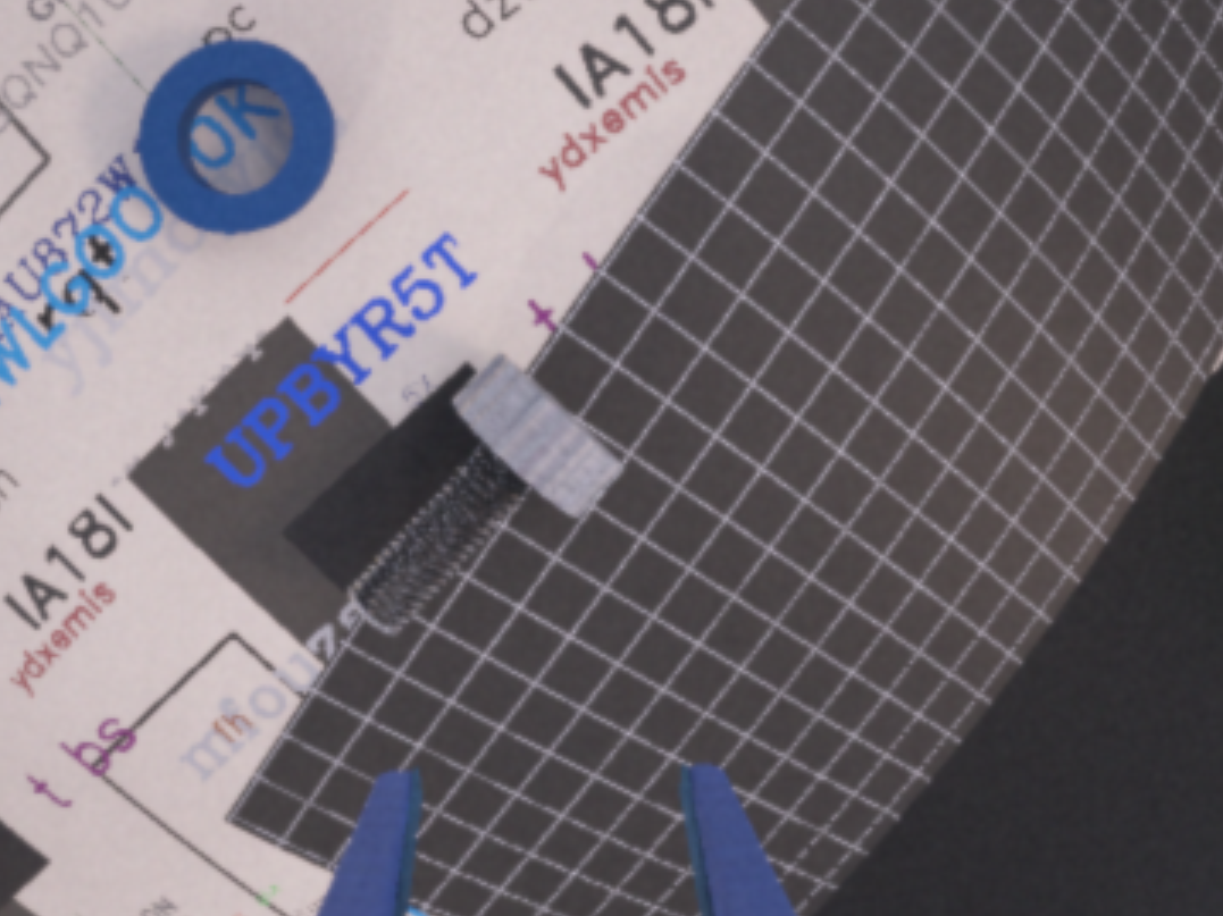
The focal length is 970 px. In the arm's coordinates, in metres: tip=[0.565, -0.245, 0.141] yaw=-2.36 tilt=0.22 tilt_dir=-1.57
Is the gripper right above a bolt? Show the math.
Bolt: pixel (488, 488)
Spot straight below the gripper: (462, 481)
Error right in the image ≈ 0.006 m
Error up in the image ≈ -0.001 m
Image right, in the arm's axes = (cos(yaw), sin(yaw)) = (cos(-2.36), sin(-2.36)) = (-0.710, -0.704)
Image up, in the arm's axes = (-sin(yaw), cos(yaw)) = (0.704, -0.710)
Move = error right × image right + error up × image up = 0.006 × (-0.710, -0.704) + (-0.001) × (0.704, -0.710) = (-0.005, -0.004) m
New position = tip + move = (0.565, -0.245) + (-0.005, -0.004) = (0.560, -0.249) m
Distance to move = √((-0.005)² + (-0.004)²) = 0.006 m
Lined up (within 0.02 m)? 0.006 < 0.02, so yes
